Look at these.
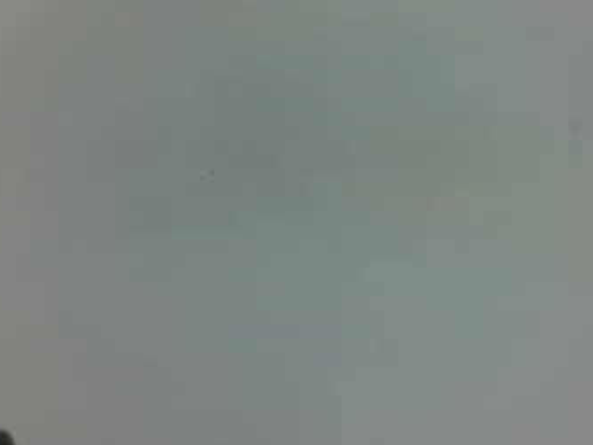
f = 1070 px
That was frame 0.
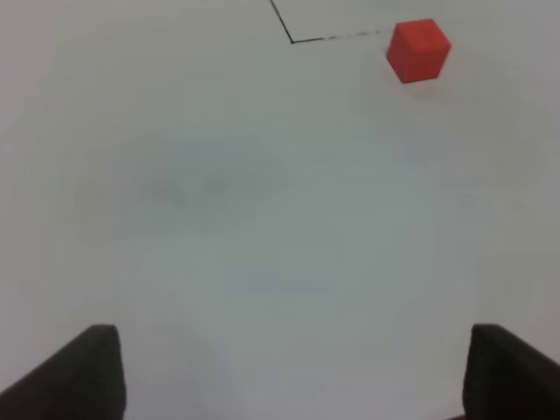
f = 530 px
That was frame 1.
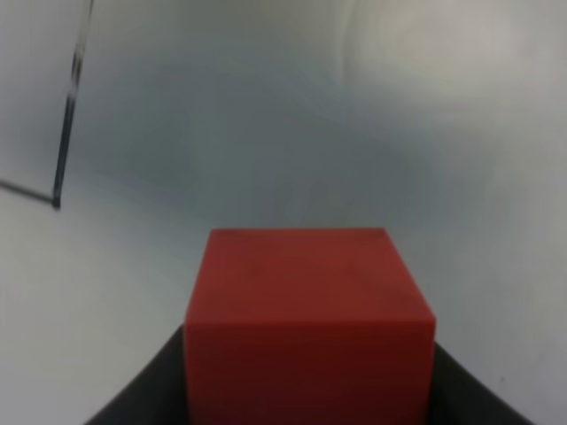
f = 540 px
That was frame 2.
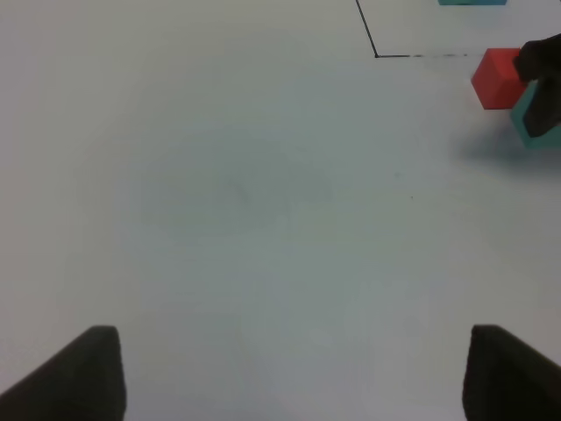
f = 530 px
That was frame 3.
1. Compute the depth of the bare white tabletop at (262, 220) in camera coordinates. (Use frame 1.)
41.3 centimetres.
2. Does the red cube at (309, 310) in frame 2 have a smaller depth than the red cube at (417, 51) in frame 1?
Yes.
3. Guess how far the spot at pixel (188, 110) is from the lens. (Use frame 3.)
47.1 centimetres.
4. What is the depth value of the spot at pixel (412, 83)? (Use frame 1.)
52.0 centimetres.
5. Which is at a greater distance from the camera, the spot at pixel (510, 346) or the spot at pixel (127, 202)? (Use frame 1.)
The spot at pixel (127, 202).
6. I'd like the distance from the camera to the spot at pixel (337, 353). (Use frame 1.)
35.5 centimetres.
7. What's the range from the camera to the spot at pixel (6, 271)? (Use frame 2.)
20.2 centimetres.
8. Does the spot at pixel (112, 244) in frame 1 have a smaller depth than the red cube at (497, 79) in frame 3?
Yes.
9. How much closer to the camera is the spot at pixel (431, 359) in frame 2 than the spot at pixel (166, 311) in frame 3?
26.2 centimetres.
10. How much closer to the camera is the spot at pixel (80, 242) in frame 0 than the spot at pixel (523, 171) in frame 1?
6.7 centimetres.
